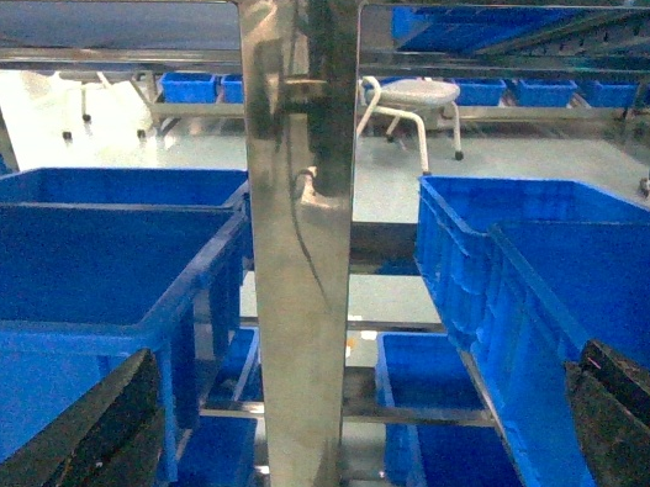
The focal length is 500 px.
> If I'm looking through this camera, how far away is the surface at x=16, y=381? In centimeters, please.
approx. 33.7 centimeters
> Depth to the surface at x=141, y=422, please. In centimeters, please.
approx. 8.8 centimeters
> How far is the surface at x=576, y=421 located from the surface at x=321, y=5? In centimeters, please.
approx. 13.0 centimeters
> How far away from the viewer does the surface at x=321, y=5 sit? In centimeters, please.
approx. 15.1 centimeters
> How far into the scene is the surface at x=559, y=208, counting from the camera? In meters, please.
approx. 1.002 meters
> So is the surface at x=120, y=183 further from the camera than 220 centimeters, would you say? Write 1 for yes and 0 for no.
0
